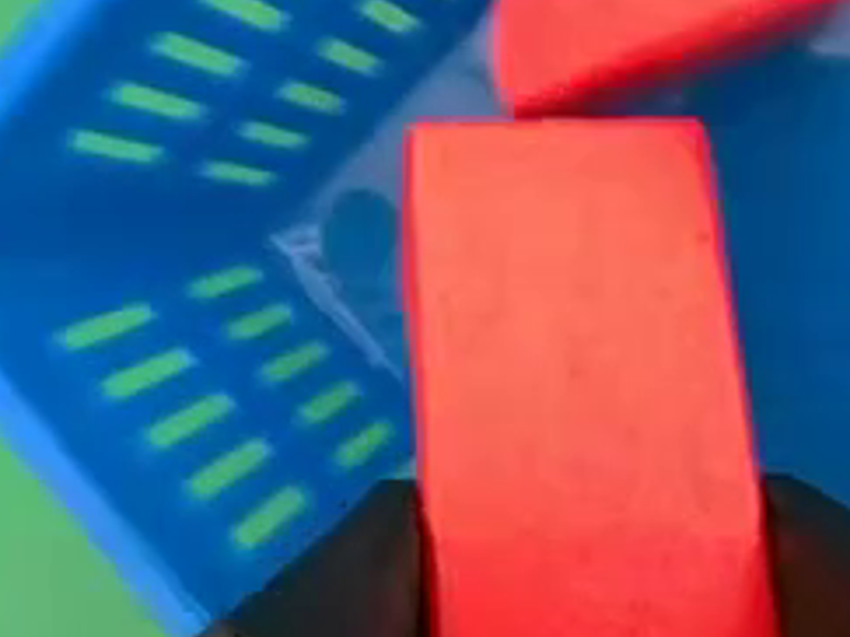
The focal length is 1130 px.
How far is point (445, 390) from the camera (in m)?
0.101
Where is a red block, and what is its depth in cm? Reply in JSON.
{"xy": [603, 610], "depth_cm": 9.5}
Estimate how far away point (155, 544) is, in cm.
11.5
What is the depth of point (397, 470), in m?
0.150
